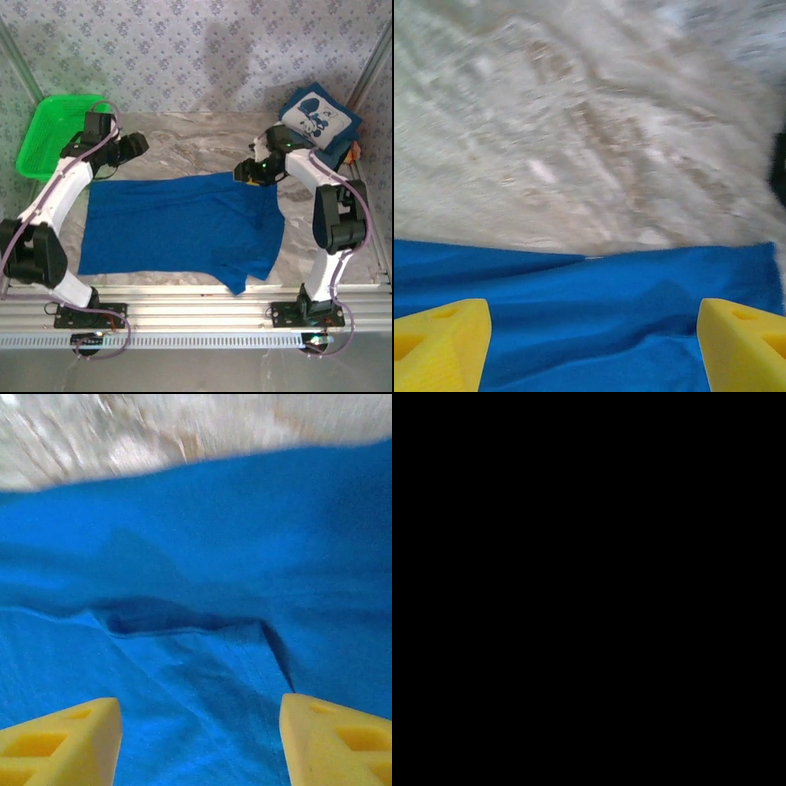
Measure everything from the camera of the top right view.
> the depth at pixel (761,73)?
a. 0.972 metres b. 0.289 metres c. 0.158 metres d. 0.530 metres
d.
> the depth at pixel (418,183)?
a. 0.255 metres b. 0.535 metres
a.
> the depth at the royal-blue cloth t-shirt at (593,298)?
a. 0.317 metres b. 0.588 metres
a.
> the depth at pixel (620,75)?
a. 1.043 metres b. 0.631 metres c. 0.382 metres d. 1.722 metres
c.
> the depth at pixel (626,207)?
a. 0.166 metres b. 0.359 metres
b.
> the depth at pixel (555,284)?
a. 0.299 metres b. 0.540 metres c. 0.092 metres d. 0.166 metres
a.
